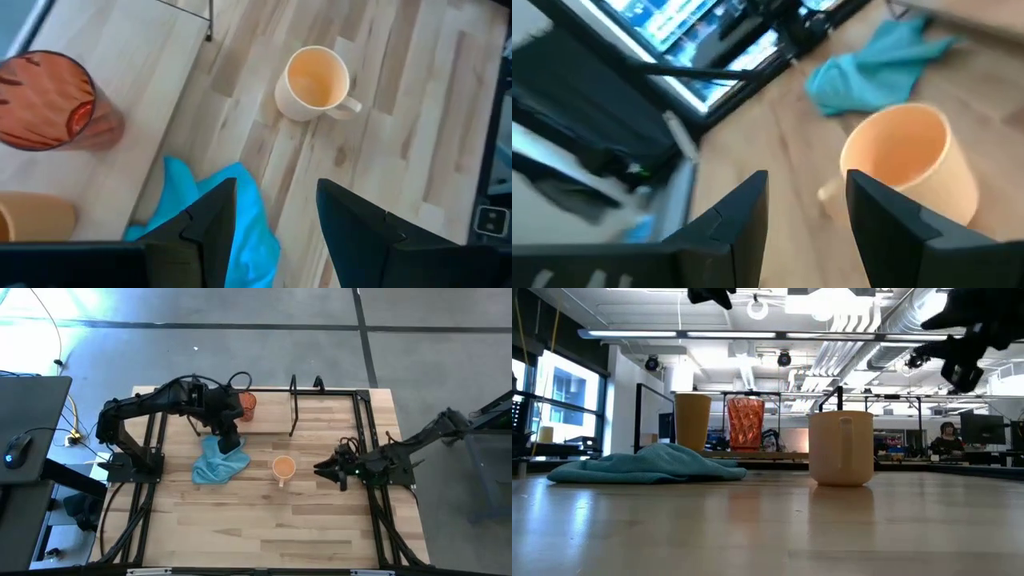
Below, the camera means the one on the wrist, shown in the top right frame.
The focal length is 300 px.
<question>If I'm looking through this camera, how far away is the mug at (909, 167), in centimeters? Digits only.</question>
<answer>25.9</answer>
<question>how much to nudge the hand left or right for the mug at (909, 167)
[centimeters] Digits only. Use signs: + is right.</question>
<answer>10.1</answer>
